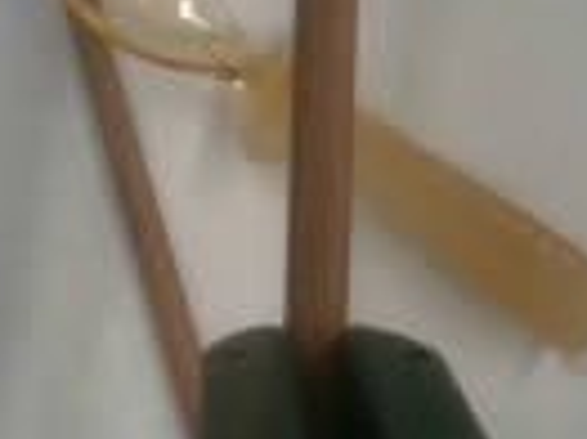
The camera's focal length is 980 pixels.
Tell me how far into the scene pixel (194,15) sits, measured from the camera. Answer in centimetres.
17.0 centimetres.
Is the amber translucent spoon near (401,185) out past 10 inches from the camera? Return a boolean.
False
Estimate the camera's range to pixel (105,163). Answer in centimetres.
16.5 centimetres.
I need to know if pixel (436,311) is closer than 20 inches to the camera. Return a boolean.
True
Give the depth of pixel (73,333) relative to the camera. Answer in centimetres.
16.4 centimetres.
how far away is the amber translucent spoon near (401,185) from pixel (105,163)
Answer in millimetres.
52 millimetres.
